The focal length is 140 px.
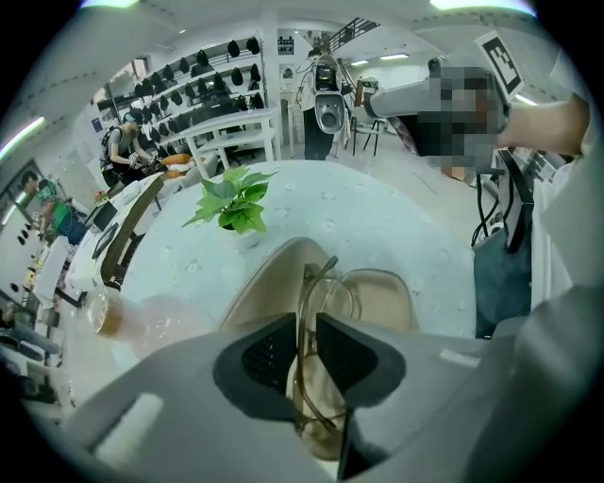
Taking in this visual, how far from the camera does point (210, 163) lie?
148.1cm

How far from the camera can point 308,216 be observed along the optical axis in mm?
225

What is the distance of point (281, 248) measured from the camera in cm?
11.3

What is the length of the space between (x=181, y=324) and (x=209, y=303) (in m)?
0.046

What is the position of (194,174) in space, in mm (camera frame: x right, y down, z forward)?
(-1290, -810, 1358)

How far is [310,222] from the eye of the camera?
21.7 cm

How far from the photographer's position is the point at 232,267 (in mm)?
171

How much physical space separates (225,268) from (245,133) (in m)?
1.465

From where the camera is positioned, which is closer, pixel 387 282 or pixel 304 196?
pixel 387 282

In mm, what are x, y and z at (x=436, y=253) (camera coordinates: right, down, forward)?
(214, 17, 180)

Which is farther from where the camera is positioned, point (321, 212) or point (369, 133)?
point (369, 133)

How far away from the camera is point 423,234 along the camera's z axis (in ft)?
0.668

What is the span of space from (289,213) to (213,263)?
135 millimetres

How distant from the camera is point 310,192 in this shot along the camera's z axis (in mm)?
263

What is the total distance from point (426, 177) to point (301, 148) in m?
2.183

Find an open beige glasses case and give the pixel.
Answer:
[261, 290]

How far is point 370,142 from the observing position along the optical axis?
2.443 metres

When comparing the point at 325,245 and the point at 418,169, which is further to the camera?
the point at 418,169
